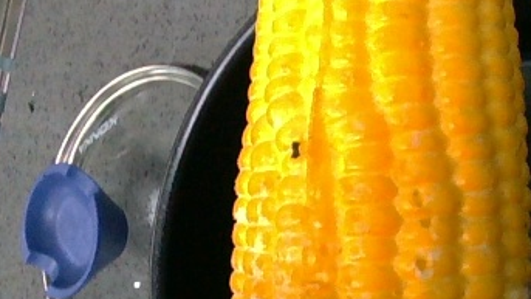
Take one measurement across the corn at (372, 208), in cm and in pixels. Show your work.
Physical span ≈ 4.3 cm
Opposite edges: (236, 208), (530, 208)
Span in the image = 530 − 236 = 294 px
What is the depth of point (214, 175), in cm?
20.2
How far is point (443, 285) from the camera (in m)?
0.08
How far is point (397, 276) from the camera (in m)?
0.08
